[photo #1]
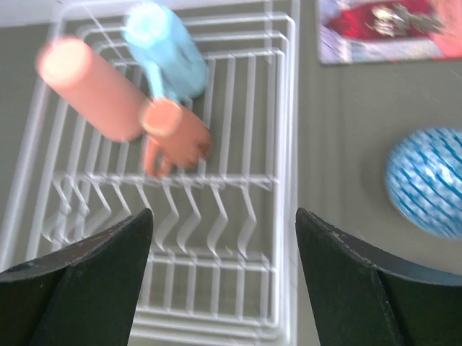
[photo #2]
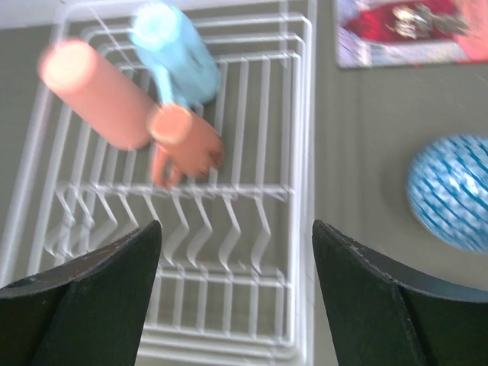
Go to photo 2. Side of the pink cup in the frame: left.
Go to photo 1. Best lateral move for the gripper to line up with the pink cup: left.
